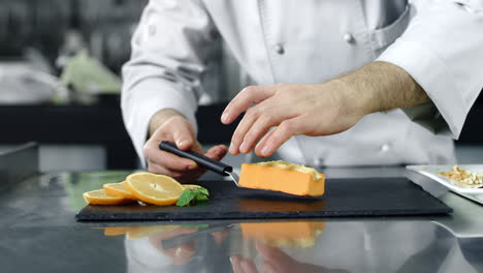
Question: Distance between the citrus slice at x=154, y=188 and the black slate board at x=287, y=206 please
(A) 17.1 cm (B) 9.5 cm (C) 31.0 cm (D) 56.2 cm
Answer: (A) 17.1 cm

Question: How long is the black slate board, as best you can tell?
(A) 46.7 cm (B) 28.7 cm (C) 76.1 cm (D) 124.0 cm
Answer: (A) 46.7 cm

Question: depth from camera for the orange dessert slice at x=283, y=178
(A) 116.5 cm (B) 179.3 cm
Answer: (A) 116.5 cm

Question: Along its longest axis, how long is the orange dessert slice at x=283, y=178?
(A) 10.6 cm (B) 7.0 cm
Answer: (A) 10.6 cm

